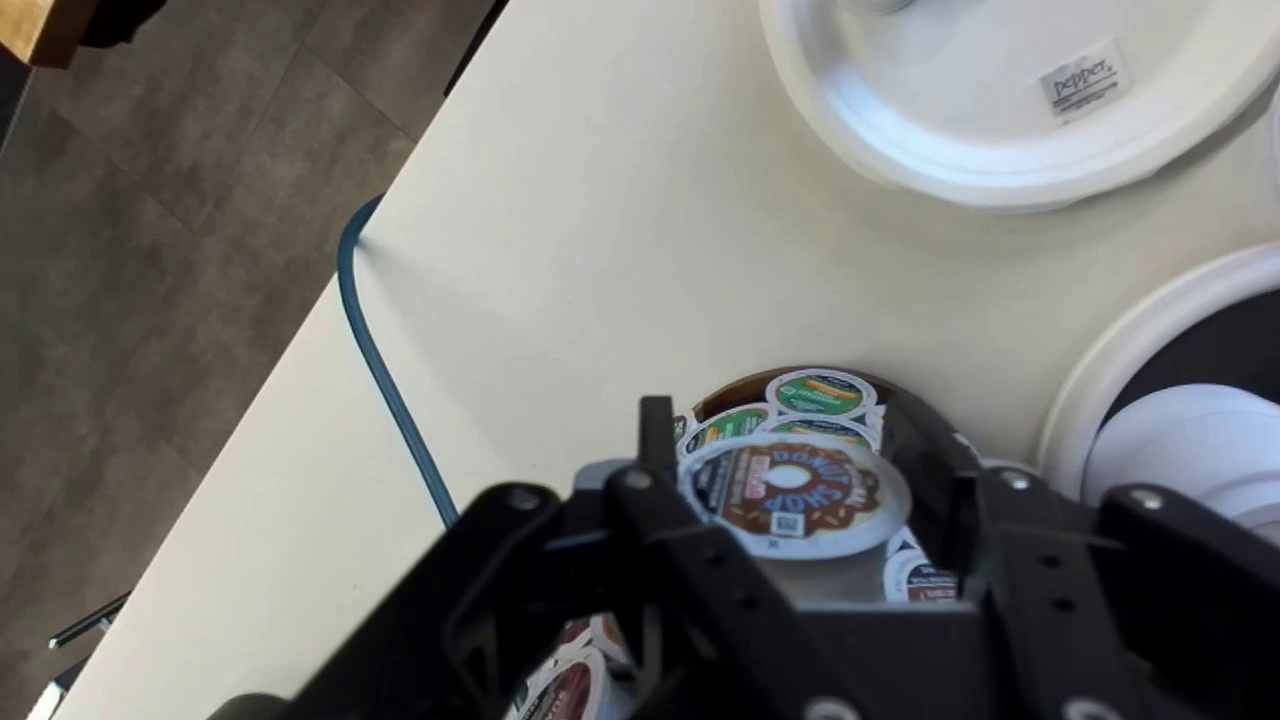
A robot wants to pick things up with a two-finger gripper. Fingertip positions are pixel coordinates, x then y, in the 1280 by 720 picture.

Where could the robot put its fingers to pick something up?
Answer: [[375, 395], [430, 330]]

